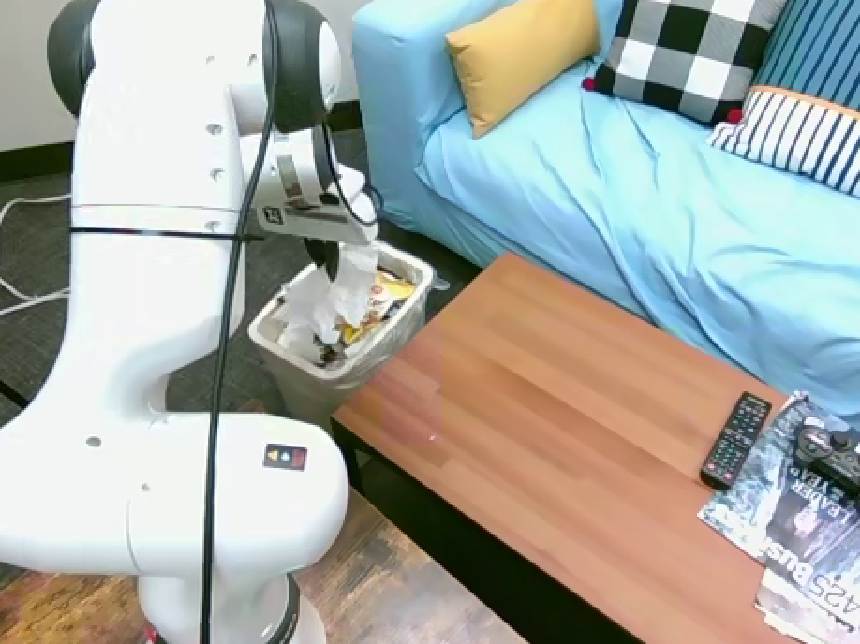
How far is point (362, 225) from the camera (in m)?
1.09
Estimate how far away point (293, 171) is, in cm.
93.7
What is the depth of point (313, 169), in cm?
94.2
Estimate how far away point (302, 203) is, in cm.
107.3
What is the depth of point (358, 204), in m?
1.08
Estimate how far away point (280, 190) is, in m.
0.95
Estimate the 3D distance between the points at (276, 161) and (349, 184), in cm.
15.6
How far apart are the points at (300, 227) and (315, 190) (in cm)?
18.9
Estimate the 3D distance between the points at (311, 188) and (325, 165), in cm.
3.6
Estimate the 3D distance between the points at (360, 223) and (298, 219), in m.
0.11
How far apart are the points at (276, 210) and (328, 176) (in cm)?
21.9
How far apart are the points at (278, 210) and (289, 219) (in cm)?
2.3
